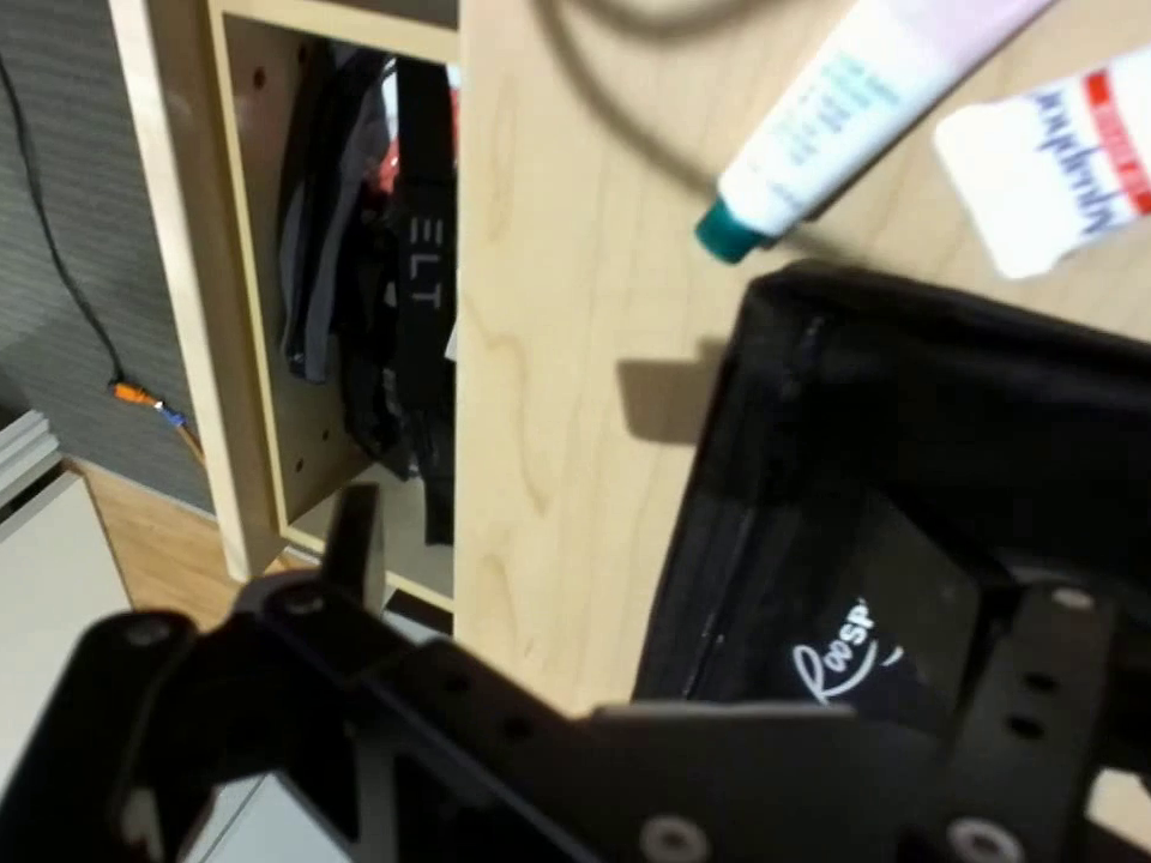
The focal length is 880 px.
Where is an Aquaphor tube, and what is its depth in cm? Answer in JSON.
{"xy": [1092, 156], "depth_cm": 12.7}
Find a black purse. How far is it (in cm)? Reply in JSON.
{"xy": [890, 456], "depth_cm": 16.3}
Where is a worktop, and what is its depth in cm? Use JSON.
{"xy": [547, 481], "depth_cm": 24.1}
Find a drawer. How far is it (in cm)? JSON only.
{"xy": [218, 300], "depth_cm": 43.7}
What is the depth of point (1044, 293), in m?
0.154
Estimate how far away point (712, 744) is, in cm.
9.2
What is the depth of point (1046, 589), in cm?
12.3
